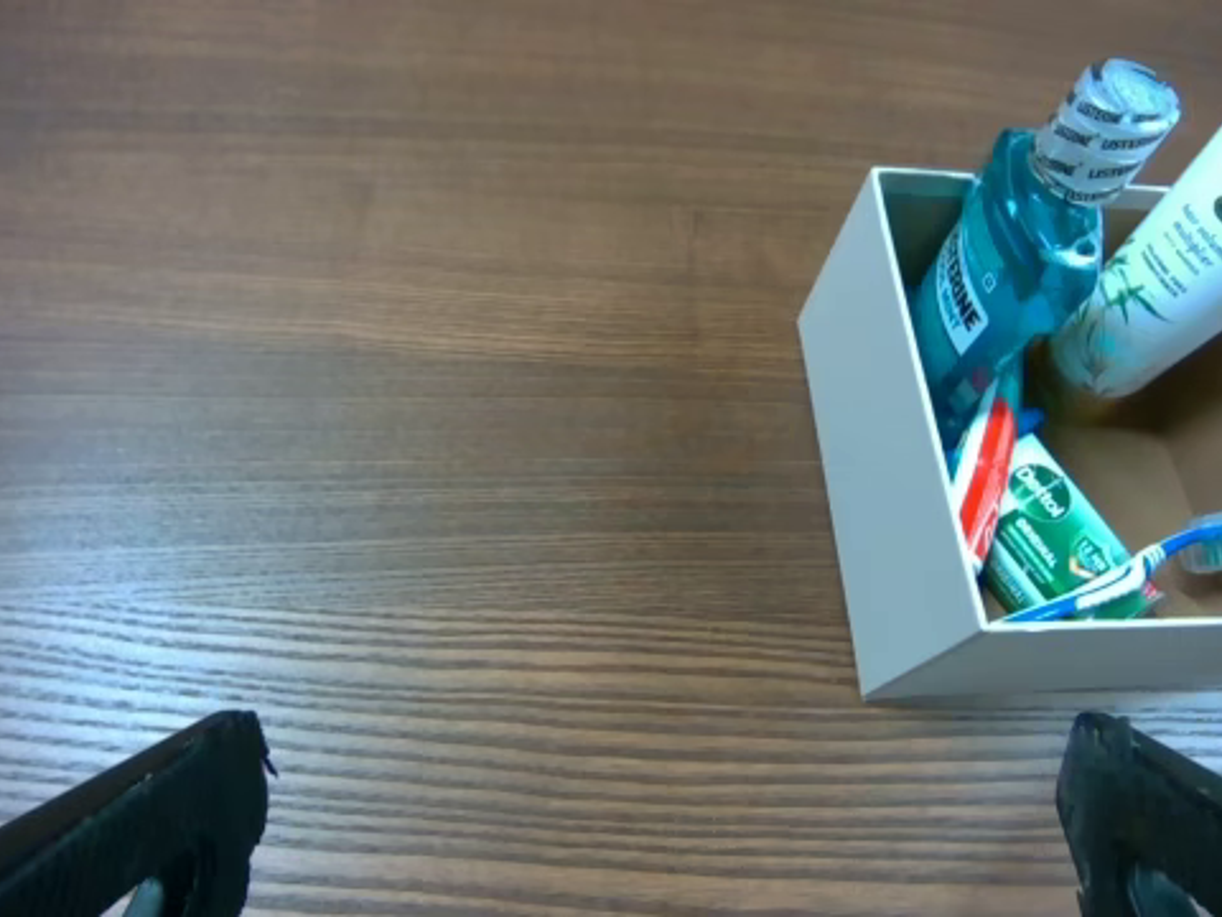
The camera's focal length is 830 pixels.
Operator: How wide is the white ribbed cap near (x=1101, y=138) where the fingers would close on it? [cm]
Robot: To fit around the white ribbed cap near (x=1101, y=138), the fingers should spread 2.9 cm.
